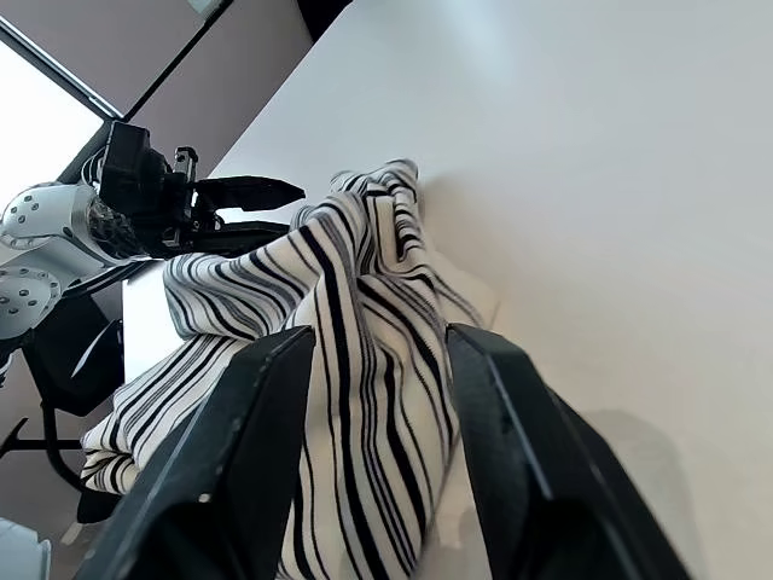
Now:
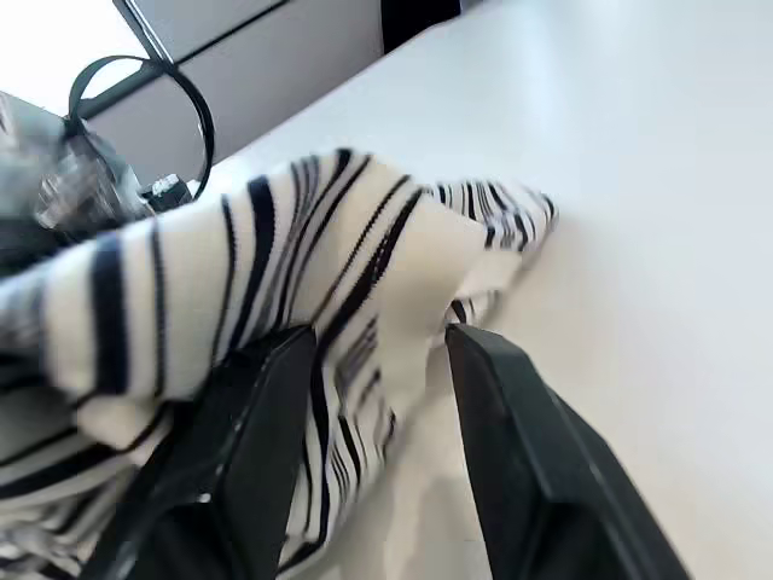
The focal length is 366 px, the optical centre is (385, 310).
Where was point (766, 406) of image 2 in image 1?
[606, 186]
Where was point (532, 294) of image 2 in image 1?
[458, 182]
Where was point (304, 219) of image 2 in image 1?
moved
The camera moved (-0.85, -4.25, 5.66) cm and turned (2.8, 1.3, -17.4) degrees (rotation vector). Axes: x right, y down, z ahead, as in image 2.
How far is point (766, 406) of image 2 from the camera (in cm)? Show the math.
Match in image 1: (606, 186)
Lens distortion: small
Without the rotation = (606, 186) rotated by (-2.8, -1.3, 17.4) degrees = (616, 275)
Parallax in x = 616 − 766 = -150 px
Pixels from centre = 616 − 385 = 231 px
Depth = (focal length × move right − pixels from centre × move ahead) ÷ parallax = (366 × (-0.85) − 231 × 5.66) ÷ (-150) = (-311.1 − 1307.46) ÷ (-150) = -1618.56 ÷ (-150) = 10.8 cm
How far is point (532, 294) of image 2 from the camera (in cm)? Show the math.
Match in image 1: (458, 182)
Lens distortion: small
Without the rotation = (458, 182) rotated by (-2.8, -1.3, 17.4) degrees = (480, 228)
Parallax in y = 228 − 294 = -66 px
Pixels from centre = 228 − 310 = -82 px
Depth = (focal length × move down − pixels from centre × move ahead) ÷ parallax = (366 × (-4.25) − (-82) × 5.66) ÷ (-66) = (-1555.5 − (-464.12)) ÷ (-66) = -1091.38 ÷ (-66) = 16.5 cm
